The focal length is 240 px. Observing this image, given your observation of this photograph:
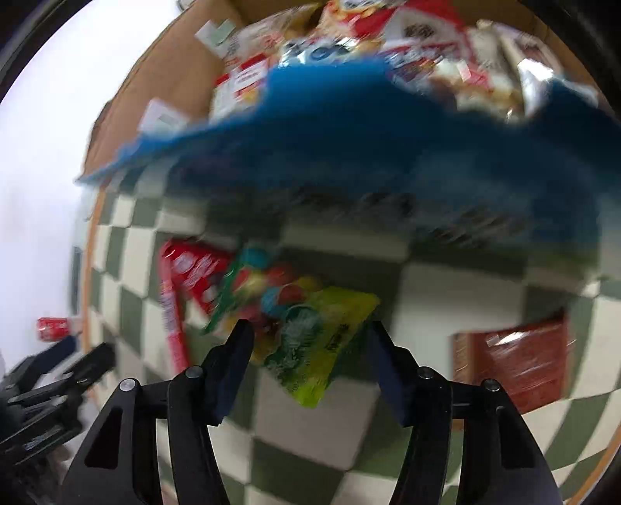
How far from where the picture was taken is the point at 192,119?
0.550 ft

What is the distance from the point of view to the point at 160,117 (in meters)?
0.141

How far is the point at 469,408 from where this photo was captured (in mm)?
60

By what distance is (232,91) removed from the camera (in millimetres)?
169

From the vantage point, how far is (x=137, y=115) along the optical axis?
12.3cm

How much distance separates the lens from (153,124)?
0.138 meters

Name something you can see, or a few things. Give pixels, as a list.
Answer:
- brown packet [516, 361]

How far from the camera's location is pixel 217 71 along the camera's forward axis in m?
0.170

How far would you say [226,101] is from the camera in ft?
0.564

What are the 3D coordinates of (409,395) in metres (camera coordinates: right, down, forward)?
(0.035, 0.046, 0.070)
